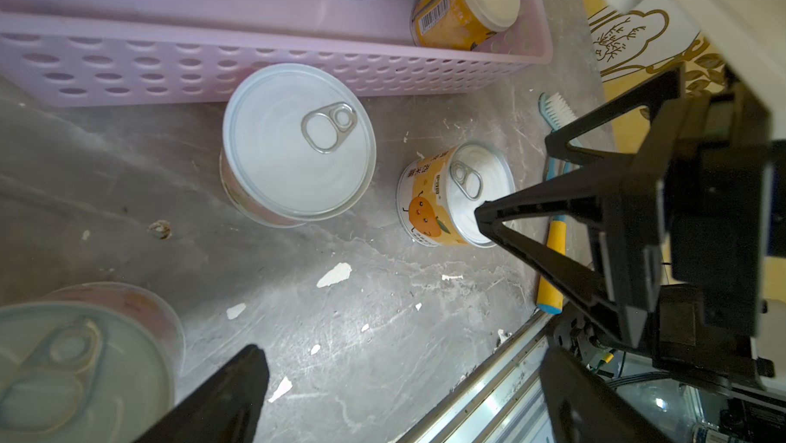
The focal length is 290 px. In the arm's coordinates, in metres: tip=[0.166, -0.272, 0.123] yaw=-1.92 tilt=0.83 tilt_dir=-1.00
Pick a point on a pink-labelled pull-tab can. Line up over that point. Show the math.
Pink-labelled pull-tab can: at (71, 373)
Where the gripper would land: (300, 304)
Offset right in the image ≈ -0.089 m
Offset up in the image ≈ -0.003 m
Image right, in the arm's axes = (cos(yaw), sin(yaw)) = (cos(-1.92), sin(-1.92)) = (-0.342, -0.940)
Image up, in the arm's axes = (-sin(yaw), cos(yaw)) = (0.940, -0.342)
Move = offset right * image right + offset up * image up = -0.089 * (-0.342, -0.940) + (-0.003) * (0.940, -0.342) = (0.028, 0.085) m
Goal = tip + move = (0.166, -0.272) + (0.028, 0.085) = (0.194, -0.187) m
Distance to move = sqrt(0.028^2 + 0.085^2) = 0.089 m
Lined up already (within 0.02 m)? 0.089 >= 0.02, so no
